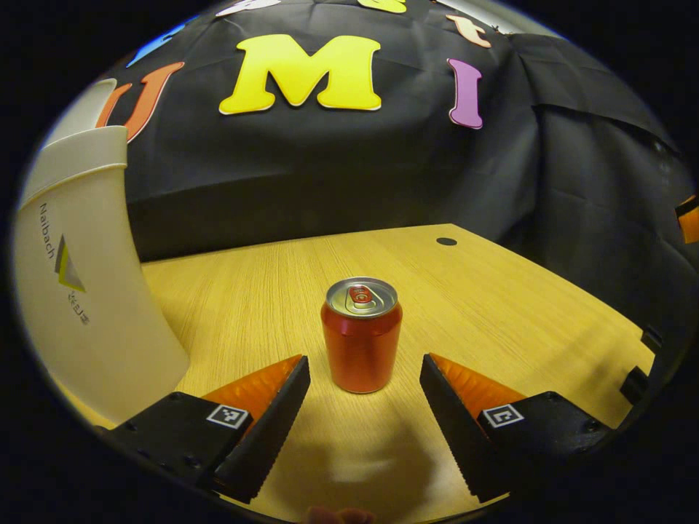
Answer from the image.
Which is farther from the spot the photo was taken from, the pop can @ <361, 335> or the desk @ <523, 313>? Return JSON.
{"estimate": "desk"}

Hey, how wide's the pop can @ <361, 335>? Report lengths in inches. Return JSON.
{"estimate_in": 2.2}

